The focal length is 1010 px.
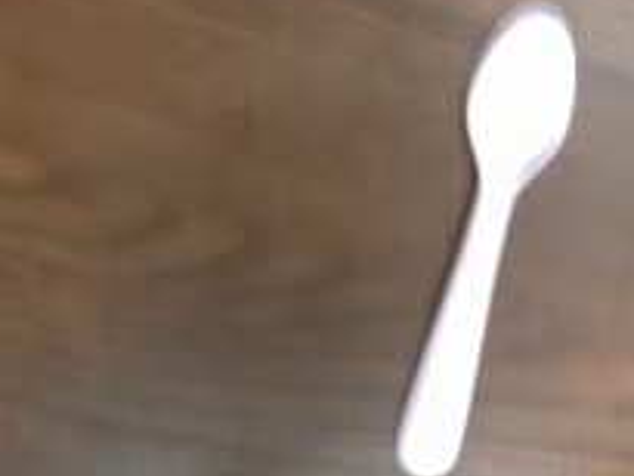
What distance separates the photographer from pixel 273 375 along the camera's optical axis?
0.350 m

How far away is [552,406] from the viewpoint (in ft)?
1.115

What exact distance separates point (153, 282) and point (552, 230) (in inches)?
5.32

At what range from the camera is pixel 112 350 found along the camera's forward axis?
35.5 centimetres

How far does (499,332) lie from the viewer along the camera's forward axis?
337 millimetres

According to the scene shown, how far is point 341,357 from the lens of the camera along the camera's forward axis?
0.346 meters

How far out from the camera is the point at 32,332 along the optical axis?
358 mm

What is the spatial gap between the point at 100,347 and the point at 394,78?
136 mm

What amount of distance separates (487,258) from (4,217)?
16.2 cm

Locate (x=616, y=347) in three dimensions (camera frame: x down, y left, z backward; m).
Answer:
(0.037, -0.102, -0.333)

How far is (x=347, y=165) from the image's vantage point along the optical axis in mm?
332

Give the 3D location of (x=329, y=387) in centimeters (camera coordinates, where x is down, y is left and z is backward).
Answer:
(5.1, -0.5, -34.8)

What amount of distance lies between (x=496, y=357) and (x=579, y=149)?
0.076 m

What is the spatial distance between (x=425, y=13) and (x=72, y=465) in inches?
7.78

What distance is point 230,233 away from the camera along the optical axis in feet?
1.122

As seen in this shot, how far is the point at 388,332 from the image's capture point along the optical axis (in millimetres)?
342

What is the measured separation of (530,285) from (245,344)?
3.88 inches

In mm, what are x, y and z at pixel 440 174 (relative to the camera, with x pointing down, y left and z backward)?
(-21, -42, -329)
